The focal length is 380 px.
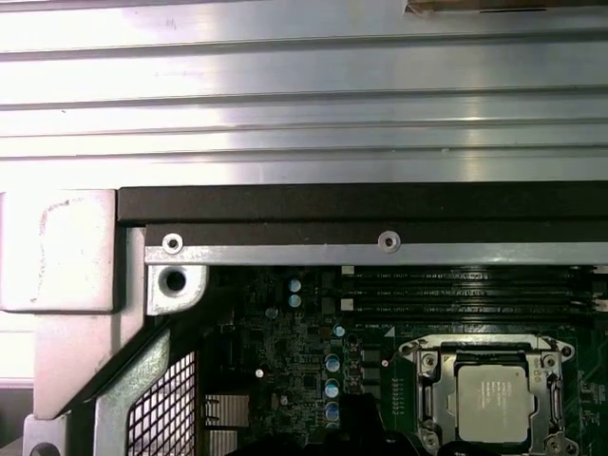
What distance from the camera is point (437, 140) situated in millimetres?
263

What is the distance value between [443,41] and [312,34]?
0.301 ft

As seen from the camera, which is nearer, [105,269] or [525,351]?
[105,269]

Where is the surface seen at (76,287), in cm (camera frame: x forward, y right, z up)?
(8.8, -5.3, -1.3)

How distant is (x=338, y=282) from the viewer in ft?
0.744

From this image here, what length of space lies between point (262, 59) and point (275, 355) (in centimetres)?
20.3

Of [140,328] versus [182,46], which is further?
[182,46]

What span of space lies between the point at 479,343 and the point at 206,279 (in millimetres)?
192

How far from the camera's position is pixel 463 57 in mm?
261

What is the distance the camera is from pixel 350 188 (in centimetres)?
8.5

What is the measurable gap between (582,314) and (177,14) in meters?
0.332

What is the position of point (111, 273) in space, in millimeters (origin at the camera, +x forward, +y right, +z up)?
(88, -45, -10)

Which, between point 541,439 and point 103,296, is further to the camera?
point 541,439

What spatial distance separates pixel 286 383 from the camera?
0.755 feet

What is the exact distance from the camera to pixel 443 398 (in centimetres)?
21.8

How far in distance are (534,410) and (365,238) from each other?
201mm

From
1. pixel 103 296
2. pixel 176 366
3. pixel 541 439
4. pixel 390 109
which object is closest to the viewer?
pixel 103 296

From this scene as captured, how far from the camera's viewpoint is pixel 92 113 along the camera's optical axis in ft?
0.911

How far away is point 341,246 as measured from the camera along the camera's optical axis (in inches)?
3.38

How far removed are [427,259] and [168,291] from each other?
0.061 m

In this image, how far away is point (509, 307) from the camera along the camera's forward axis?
0.223 meters

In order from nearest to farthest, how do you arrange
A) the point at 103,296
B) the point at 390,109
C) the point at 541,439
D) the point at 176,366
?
the point at 103,296
the point at 176,366
the point at 541,439
the point at 390,109

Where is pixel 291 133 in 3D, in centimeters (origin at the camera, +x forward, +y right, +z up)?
(26.8, -0.9, 7.0)
